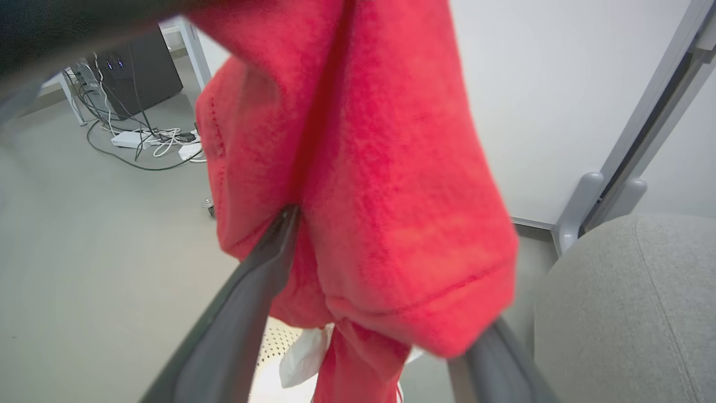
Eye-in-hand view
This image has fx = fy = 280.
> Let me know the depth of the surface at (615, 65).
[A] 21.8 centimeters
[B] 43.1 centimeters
[B] 43.1 centimeters
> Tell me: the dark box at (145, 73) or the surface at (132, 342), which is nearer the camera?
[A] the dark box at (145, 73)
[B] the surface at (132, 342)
[B] the surface at (132, 342)
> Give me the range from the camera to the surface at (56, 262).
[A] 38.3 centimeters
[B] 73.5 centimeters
[B] 73.5 centimeters
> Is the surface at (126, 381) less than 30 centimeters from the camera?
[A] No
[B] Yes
[A] No
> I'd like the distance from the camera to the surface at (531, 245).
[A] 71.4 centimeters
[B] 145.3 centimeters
[A] 71.4 centimeters
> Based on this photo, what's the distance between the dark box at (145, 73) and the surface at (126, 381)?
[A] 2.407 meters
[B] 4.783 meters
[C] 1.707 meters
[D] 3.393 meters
[C] 1.707 meters
